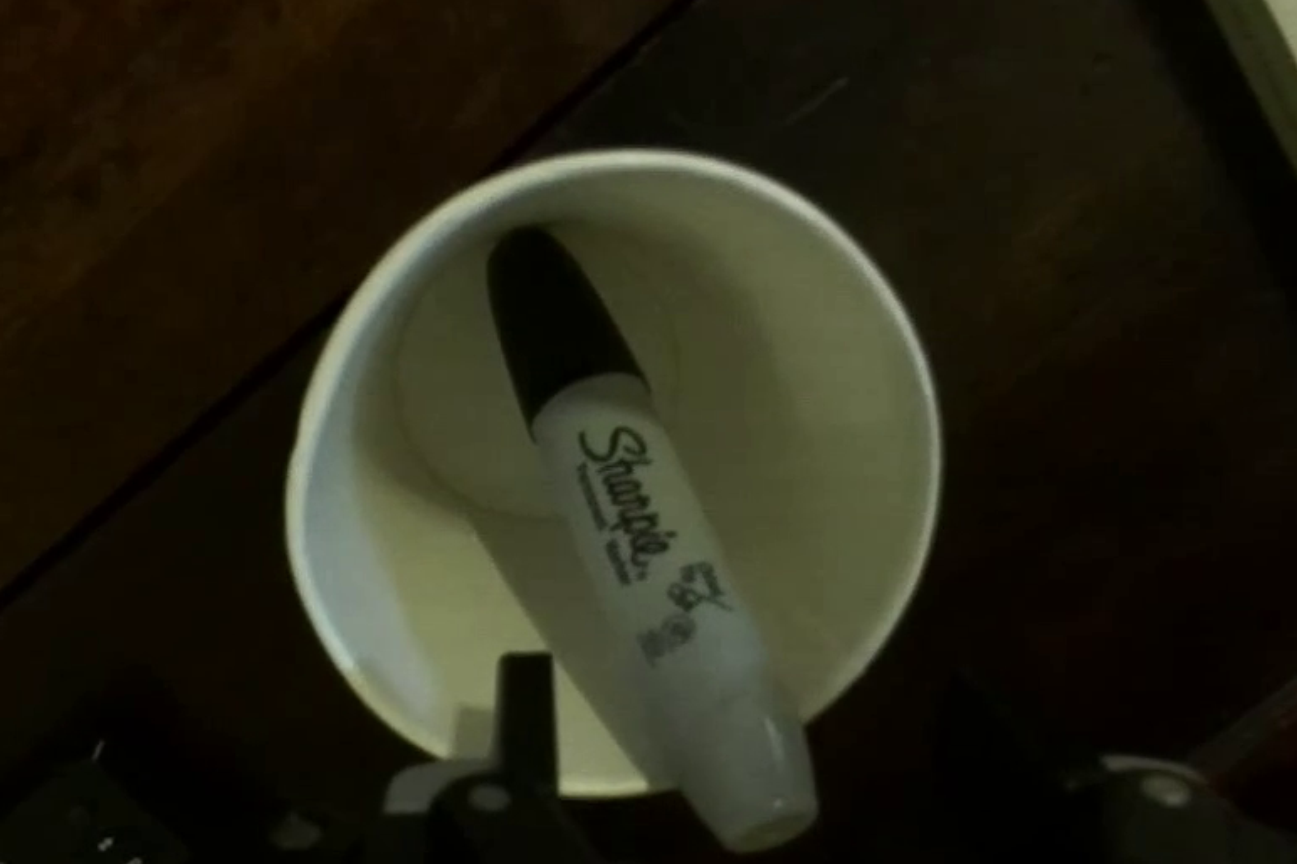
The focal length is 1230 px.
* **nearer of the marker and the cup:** The marker
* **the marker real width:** 2 cm
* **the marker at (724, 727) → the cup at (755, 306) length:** 8 cm
